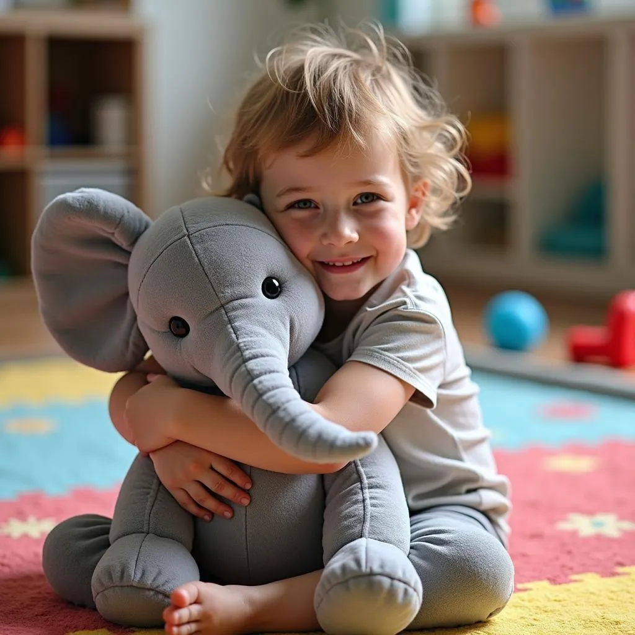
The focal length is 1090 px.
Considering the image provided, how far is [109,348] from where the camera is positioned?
1041mm

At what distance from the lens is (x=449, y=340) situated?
1.00 m

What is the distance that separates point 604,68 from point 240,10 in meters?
1.27

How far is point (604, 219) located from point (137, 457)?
2.29 metres

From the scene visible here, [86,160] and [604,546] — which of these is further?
[86,160]

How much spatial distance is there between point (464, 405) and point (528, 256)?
2.13 metres

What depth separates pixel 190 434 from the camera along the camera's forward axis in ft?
2.97

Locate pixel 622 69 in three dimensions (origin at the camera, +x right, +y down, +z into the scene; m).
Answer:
(0.76, -0.62, 2.73)

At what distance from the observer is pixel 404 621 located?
0.83 meters

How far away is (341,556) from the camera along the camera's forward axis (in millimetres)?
832

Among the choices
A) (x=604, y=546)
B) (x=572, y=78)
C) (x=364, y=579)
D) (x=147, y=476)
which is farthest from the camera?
(x=572, y=78)

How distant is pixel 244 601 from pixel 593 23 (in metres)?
2.30

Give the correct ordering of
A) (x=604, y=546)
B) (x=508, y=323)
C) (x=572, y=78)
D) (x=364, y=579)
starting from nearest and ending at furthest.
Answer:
(x=364, y=579), (x=604, y=546), (x=508, y=323), (x=572, y=78)

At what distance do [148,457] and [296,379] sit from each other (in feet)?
0.51

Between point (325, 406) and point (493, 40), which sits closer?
point (325, 406)

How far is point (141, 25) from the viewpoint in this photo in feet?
10.4

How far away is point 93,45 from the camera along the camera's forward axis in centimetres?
345

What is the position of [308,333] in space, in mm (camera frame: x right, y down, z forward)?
(-8, 14, 932)

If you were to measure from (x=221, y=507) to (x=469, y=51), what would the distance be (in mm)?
2668

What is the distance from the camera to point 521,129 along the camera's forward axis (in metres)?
3.05

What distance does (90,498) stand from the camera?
4.26 ft

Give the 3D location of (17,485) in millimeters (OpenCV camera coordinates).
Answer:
(-373, 209, 1355)

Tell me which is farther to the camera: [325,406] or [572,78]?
[572,78]
